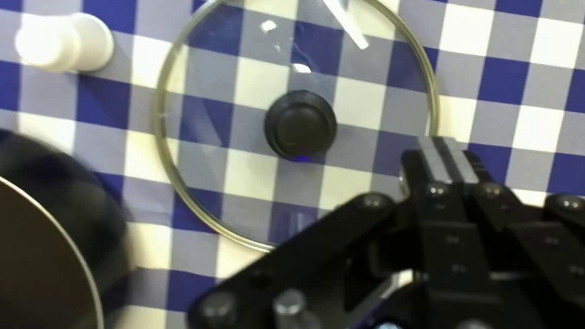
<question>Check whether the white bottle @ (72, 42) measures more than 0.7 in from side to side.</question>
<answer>Yes.</answer>
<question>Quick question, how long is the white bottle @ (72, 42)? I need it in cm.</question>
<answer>7.4 cm.</answer>
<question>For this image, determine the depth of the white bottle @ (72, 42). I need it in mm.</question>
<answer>332 mm.</answer>
